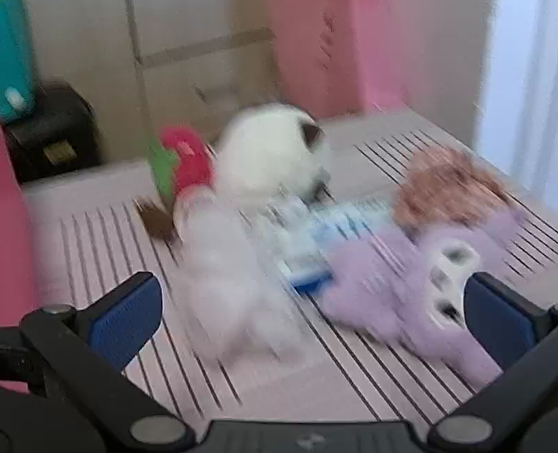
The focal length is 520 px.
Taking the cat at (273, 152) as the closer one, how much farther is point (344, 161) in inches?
Point (344, 161) sits 3.9 inches further back.
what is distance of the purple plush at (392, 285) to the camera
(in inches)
Looks like 10.6 inches.
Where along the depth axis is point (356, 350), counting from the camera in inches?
I'd say 10.9 inches.
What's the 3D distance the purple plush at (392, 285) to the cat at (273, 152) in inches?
Somewhere around 4.8 inches.
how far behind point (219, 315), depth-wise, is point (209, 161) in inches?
Close to 4.5 inches.
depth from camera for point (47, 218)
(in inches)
Around 15.0 inches.
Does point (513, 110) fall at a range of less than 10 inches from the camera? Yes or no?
No.
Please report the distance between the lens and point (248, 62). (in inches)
Its depth is about 46.8 inches.
